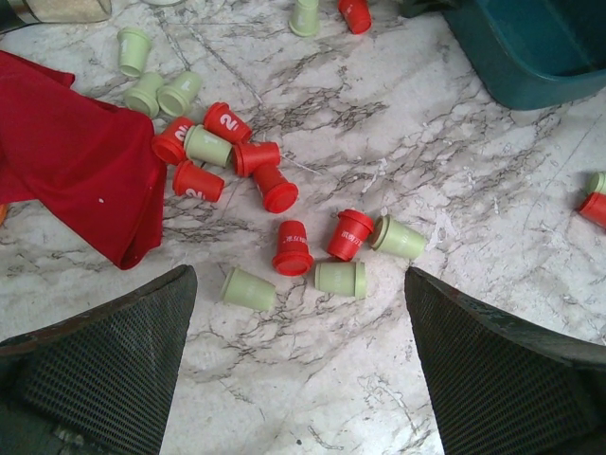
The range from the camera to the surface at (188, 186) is 0.34 meters.
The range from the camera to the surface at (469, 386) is 0.09 meters.
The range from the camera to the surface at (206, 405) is 0.31 meters.
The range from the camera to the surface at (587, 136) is 0.40 meters.
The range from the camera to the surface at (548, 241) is 0.36 meters.
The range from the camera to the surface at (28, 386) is 0.06 meters.
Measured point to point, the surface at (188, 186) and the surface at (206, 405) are 0.19 meters apart.
